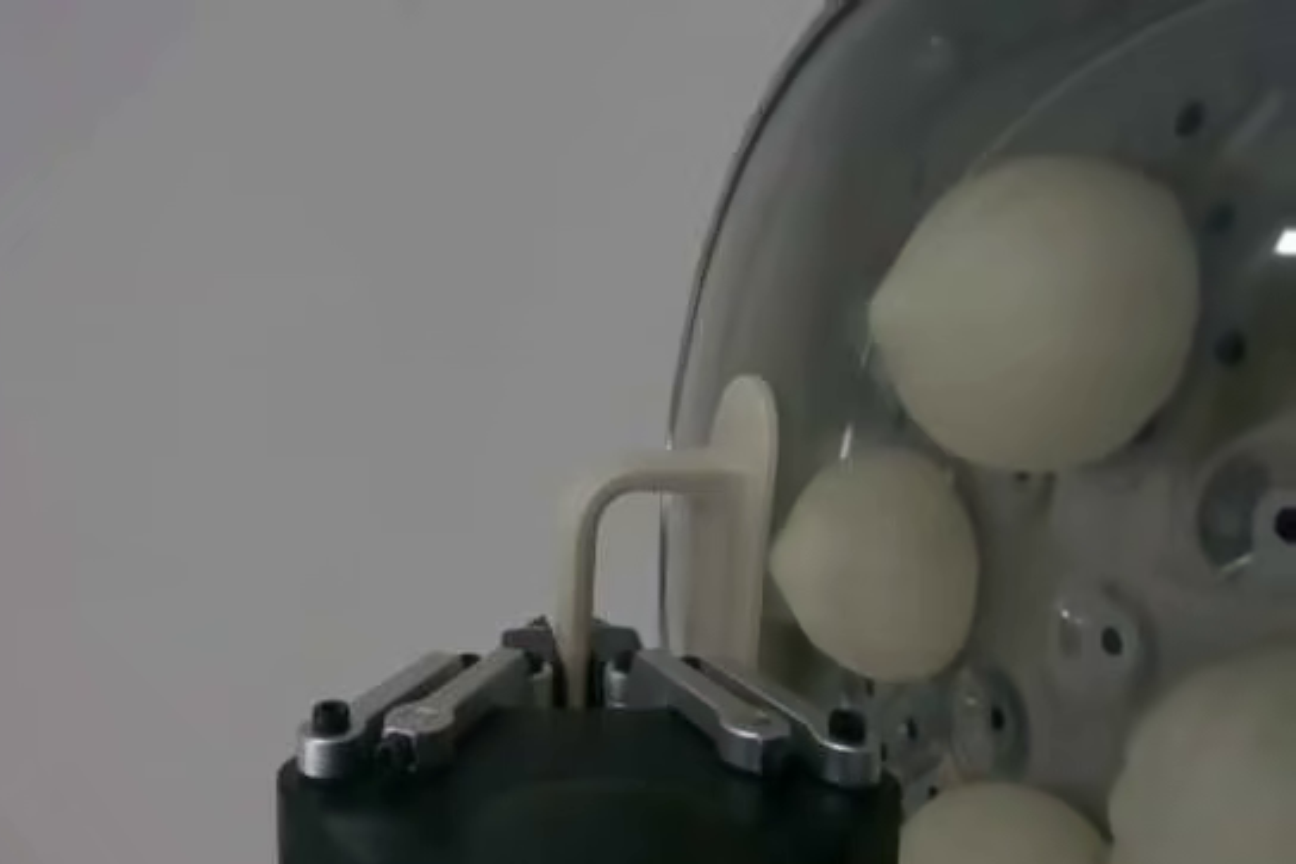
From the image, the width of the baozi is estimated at 7.2 cm.
